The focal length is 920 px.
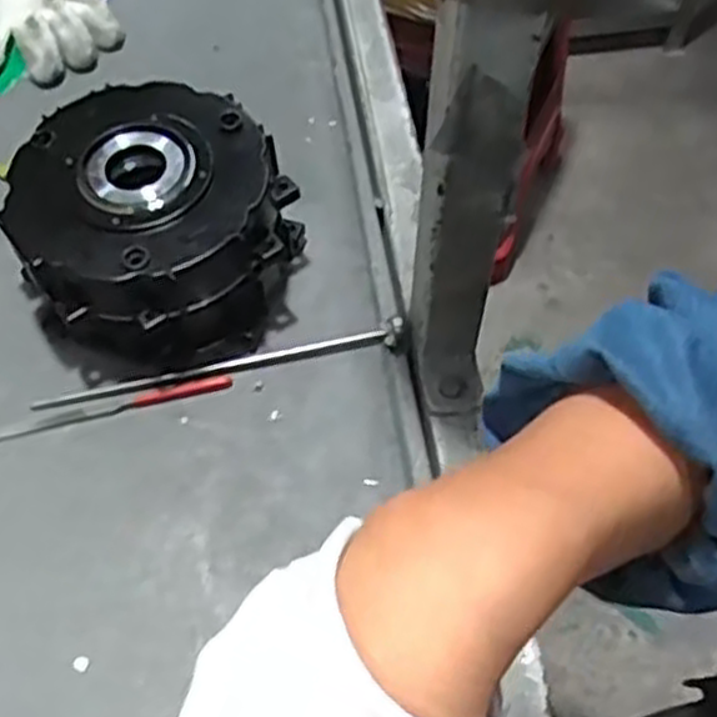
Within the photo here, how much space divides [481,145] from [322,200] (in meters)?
0.273

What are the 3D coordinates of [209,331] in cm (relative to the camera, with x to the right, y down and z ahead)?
(-10.2, -1.8, 62.5)

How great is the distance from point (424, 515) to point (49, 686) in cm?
37.6

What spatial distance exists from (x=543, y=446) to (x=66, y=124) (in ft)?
1.561

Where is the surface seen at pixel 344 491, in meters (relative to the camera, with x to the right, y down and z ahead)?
(-0.009, 0.084, 0.580)

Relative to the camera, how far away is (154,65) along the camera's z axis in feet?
2.550

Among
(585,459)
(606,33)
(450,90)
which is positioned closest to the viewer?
(585,459)

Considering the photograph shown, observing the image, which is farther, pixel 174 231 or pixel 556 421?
pixel 174 231

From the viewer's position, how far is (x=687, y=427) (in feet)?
0.784

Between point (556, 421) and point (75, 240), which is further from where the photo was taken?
point (75, 240)

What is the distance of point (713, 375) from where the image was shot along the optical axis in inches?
9.83

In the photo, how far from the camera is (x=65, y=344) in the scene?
0.631 meters

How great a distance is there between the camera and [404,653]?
8.46 inches

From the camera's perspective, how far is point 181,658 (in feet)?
1.716

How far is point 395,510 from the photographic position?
0.242m

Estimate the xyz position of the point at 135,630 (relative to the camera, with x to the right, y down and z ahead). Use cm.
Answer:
(-12.9, 15.7, 53.5)

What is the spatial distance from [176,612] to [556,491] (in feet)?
1.182

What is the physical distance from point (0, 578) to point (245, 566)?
146 millimetres

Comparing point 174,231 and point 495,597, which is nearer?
point 495,597

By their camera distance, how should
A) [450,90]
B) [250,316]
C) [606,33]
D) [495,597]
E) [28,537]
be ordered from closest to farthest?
[495,597] → [450,90] → [28,537] → [250,316] → [606,33]

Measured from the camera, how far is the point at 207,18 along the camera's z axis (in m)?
0.801

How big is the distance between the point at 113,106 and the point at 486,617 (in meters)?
0.505

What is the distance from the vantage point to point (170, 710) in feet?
1.678
